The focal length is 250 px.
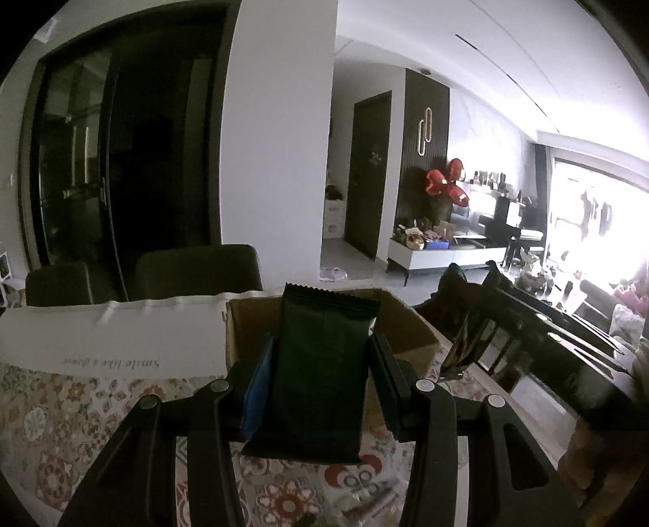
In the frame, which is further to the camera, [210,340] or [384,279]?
[384,279]

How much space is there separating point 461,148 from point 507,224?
1.360 metres

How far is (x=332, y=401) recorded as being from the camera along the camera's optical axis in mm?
98

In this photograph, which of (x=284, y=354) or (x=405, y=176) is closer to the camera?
(x=284, y=354)

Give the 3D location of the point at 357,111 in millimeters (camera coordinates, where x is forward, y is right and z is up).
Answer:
(2898, 499, 2283)

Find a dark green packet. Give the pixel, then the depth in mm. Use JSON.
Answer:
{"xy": [324, 377], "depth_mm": 105}

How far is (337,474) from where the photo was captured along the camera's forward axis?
235mm

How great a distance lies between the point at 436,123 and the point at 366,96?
41.23 inches

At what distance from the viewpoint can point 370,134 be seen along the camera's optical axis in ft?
9.103

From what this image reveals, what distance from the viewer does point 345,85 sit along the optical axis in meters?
2.726

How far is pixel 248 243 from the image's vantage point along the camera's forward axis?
1358 mm

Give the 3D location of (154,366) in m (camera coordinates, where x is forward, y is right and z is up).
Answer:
(0.360, -0.305, -0.166)

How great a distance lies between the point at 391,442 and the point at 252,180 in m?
1.282

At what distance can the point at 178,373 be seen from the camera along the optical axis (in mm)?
359

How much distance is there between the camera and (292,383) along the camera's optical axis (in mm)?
102

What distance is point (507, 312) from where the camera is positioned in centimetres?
11.3

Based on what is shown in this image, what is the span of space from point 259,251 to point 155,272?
0.846m
